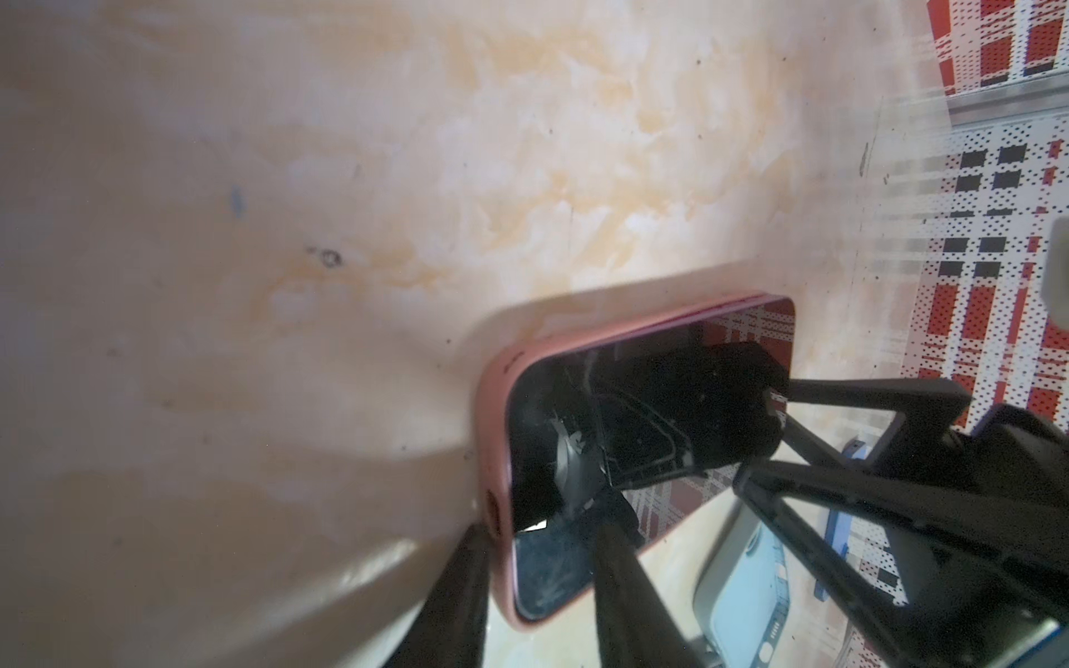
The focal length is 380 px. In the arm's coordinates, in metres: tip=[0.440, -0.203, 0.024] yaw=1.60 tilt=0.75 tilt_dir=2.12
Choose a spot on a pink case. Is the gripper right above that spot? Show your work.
Pink case: pixel (489, 416)
Spot straight below the gripper: (532, 543)
Error right in the image ≈ -0.010 m
Error up in the image ≈ 0.032 m
Image right, in the arm's axes = (cos(yaw), sin(yaw)) = (cos(1.60), sin(1.60)) = (-0.029, 1.000)
Image up, in the arm's axes = (-sin(yaw), cos(yaw)) = (-1.000, -0.029)
Move = error right × image right + error up × image up = -0.010 × (-0.029, 1.000) + 0.032 × (-1.000, -0.029) = (-0.032, -0.011) m
Goal = tip + move = (0.440, -0.203) + (-0.032, -0.011) = (0.408, -0.214) m
Distance to move = √((-0.032)² + (-0.011)²) = 0.034 m
Lined up (within 0.02 m)? 0.034 ≥ 0.02, so no
